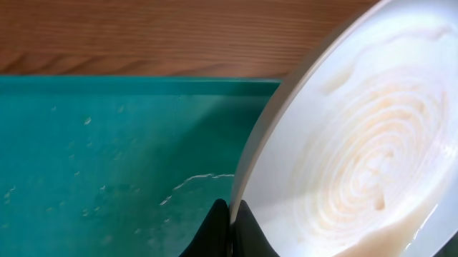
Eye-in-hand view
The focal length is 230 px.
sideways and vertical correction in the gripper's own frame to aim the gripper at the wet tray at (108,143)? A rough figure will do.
The gripper should go 12 cm left and 4 cm down.
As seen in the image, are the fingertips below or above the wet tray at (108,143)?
The fingertips appear below the wet tray at (108,143) in the image.
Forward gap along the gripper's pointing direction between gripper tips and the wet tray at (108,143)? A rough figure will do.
Something like 13 cm.
